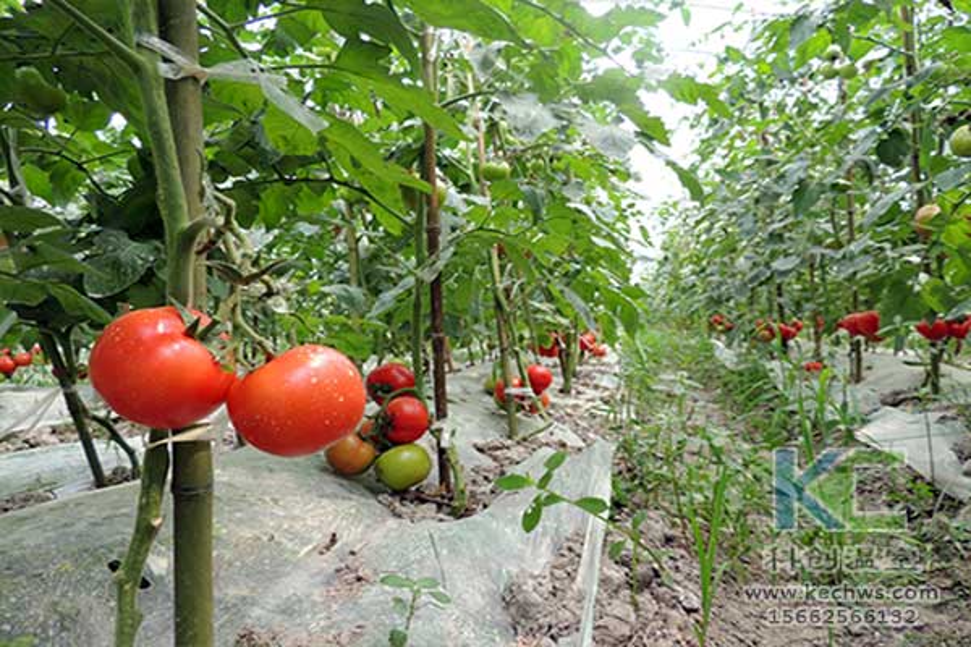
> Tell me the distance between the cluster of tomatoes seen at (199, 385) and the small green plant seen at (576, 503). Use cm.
About 41.9 centimeters.
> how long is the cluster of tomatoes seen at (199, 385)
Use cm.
My estimate is 14.9 centimeters.
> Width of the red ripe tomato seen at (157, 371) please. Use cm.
It measures about 7.2 centimeters.
